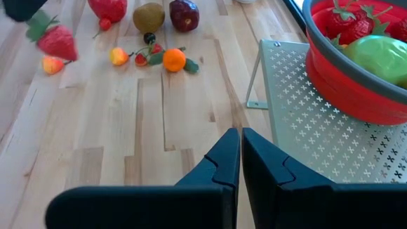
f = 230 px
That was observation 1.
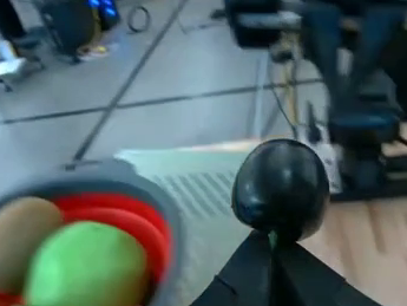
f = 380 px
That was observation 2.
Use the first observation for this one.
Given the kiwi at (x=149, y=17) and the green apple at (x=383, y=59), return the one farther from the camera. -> The kiwi.
